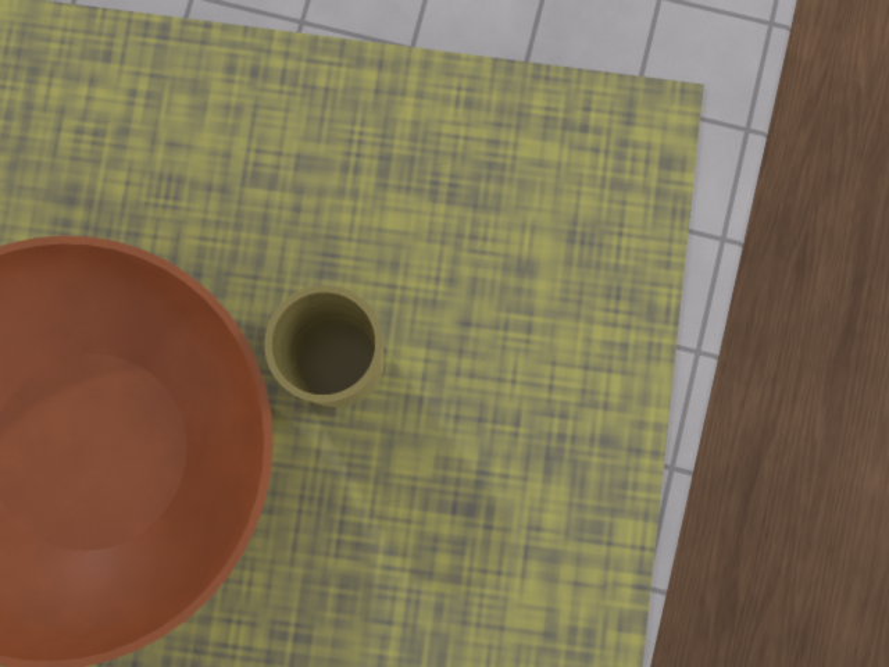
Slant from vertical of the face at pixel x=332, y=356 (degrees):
90 degrees
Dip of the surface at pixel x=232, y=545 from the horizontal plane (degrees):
60 degrees
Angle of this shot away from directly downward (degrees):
8 degrees
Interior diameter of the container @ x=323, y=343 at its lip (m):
0.04 m
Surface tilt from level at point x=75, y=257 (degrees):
58 degrees
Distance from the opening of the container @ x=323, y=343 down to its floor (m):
0.06 m
